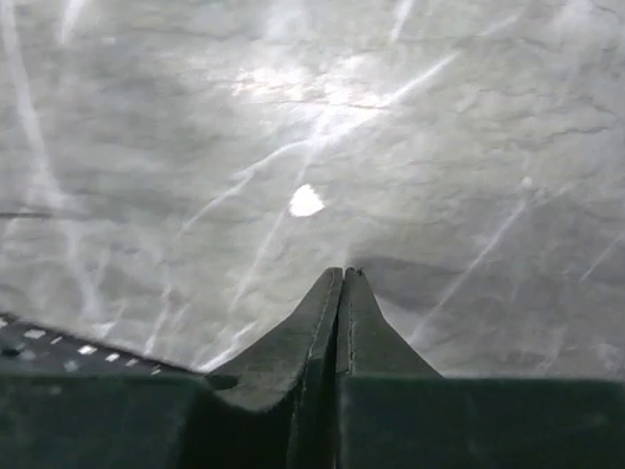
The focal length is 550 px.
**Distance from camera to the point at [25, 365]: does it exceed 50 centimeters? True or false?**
False

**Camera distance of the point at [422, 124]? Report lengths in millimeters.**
133 millimeters, roughly.

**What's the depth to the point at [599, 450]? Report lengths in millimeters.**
Approximately 30 millimeters.

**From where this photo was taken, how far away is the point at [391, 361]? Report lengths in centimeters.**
About 8.5 centimeters.

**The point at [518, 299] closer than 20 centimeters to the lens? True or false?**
True

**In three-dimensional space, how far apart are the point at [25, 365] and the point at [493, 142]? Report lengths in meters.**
approx 0.195 meters

